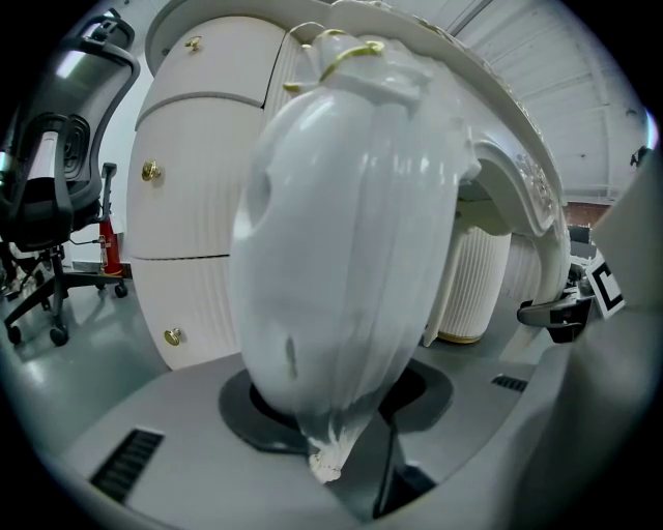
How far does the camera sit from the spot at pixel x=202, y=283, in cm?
21.9 cm.
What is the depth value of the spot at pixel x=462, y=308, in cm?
37.6 cm.
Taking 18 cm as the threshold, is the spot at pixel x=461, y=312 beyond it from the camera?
Yes.
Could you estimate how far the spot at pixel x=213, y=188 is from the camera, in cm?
20.2 cm.
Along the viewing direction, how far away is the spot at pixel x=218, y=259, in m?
0.226 m.
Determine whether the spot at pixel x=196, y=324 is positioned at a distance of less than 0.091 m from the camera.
No.
